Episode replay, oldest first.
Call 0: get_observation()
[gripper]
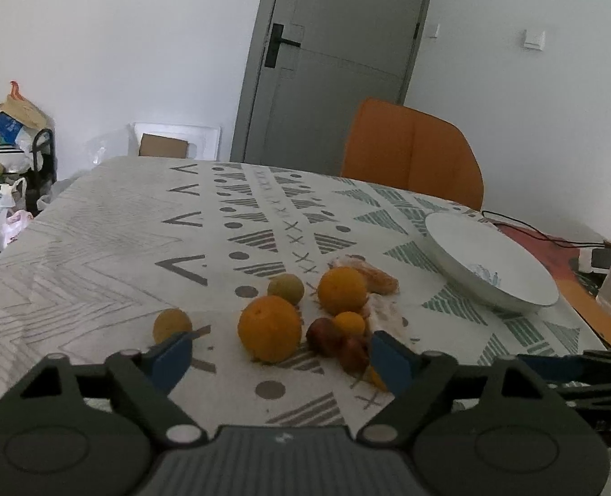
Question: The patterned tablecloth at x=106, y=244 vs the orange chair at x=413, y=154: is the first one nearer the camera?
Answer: yep

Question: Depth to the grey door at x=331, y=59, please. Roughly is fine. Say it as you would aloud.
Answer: one hundred fifty-three centimetres

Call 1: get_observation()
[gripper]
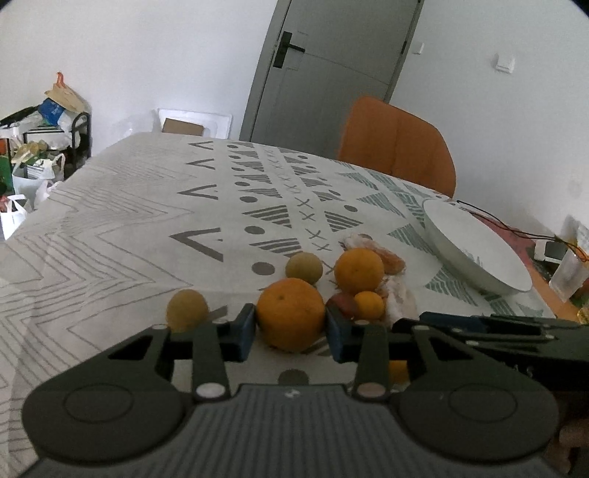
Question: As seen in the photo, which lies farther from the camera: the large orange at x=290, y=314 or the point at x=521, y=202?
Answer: the point at x=521, y=202

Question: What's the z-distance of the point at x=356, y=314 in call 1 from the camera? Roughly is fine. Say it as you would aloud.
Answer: eighteen centimetres

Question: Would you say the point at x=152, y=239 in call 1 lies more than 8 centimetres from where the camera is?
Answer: yep

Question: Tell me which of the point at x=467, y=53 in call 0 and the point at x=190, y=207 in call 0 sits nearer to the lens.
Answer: the point at x=190, y=207 in call 0

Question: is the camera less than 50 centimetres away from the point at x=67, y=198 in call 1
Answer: yep

